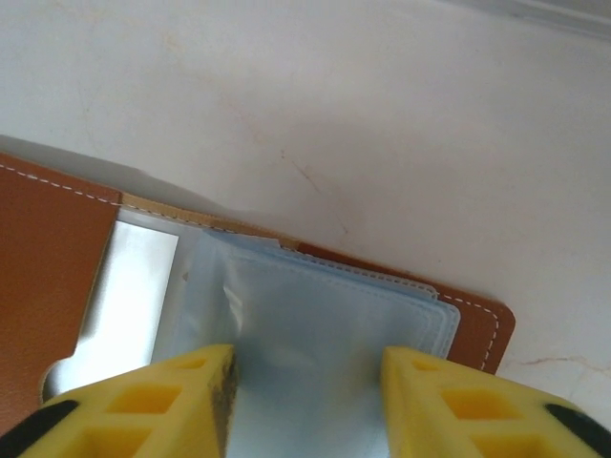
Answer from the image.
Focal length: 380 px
Are the camera and the spot at pixel (148,311) separated by more than 4 centimetres? Reply YES or NO.
YES.
Are the camera and the spot at pixel (307,337) separated by more than 6 centimetres? Reply YES or NO.
YES.
Are the camera and the spot at pixel (299,149) separated by more than 5.1 centimetres? Reply YES or NO.
YES.
Are the camera and the spot at pixel (262,413) separated by more than 4 centimetres? Reply YES or NO.
YES.
